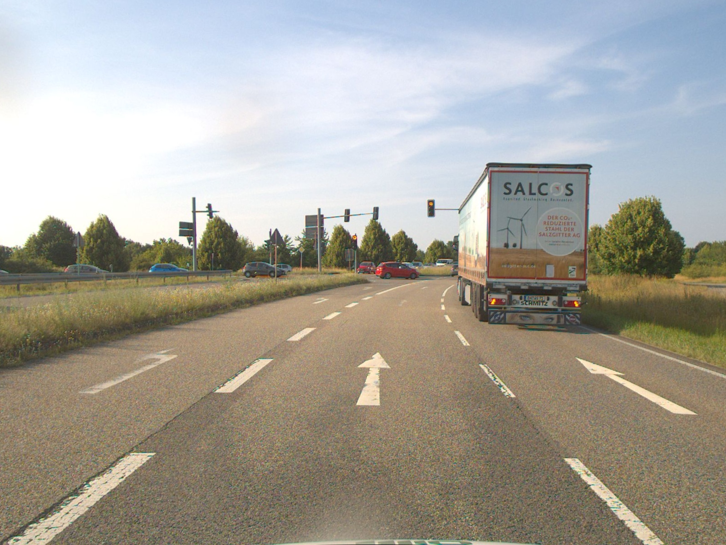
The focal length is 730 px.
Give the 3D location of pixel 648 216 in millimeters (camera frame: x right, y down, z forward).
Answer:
(23468, -4371, 59816)

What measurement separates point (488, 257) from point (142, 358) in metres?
9.20

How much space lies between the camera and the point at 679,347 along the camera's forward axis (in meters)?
14.2

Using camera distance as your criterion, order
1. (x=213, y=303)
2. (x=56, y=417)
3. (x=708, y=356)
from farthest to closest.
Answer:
(x=213, y=303) > (x=708, y=356) > (x=56, y=417)

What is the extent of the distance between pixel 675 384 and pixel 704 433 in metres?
3.19

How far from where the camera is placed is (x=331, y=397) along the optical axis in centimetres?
871

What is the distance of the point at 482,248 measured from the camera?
2010 centimetres

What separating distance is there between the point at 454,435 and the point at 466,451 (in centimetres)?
61

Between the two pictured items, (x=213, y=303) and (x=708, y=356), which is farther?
(x=213, y=303)

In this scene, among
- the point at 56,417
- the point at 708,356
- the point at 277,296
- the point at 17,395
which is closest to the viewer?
the point at 56,417

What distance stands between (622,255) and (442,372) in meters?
54.0

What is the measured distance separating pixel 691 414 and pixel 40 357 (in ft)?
30.7

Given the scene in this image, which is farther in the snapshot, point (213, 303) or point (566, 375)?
point (213, 303)

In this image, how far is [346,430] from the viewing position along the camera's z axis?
698cm

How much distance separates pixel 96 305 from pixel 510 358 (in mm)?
9617

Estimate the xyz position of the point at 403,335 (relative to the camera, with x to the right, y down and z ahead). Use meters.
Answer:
(0.90, 1.33, 16.24)

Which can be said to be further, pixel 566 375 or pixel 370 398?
pixel 566 375

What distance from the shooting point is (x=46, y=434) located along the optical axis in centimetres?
658

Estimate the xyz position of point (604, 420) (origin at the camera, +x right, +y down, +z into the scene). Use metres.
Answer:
(2.50, 1.46, 7.56)

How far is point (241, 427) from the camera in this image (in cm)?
708

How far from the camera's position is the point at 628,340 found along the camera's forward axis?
16282 millimetres

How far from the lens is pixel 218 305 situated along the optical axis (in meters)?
23.5

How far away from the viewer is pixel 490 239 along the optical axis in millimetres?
18198
